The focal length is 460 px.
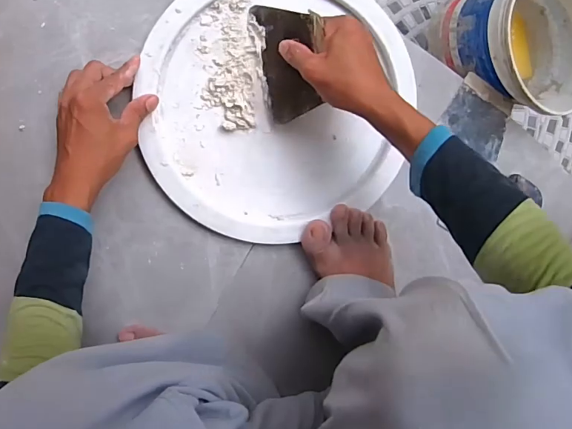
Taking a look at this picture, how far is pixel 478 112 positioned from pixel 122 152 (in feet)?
1.35

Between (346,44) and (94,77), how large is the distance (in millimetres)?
229

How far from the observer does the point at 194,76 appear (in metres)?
0.44

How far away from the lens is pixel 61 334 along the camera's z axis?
33.0 cm

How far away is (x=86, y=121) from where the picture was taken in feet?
1.18

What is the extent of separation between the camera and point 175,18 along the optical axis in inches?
15.92

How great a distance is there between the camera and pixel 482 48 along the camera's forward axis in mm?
495

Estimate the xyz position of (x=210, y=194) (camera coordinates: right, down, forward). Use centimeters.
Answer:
(-8.0, -2.2, 48.3)

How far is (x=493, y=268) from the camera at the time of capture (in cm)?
33.5

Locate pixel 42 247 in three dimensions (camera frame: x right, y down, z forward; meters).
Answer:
(-0.210, 0.029, 0.354)

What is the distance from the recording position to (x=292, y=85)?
430mm

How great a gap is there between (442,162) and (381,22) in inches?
7.29

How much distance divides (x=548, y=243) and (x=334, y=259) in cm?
25.4

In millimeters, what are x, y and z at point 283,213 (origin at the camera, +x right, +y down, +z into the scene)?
(-3, -1, 507)

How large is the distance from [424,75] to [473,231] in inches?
8.77

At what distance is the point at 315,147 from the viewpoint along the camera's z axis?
486 mm

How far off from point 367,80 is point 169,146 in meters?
0.21

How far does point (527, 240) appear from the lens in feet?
1.03
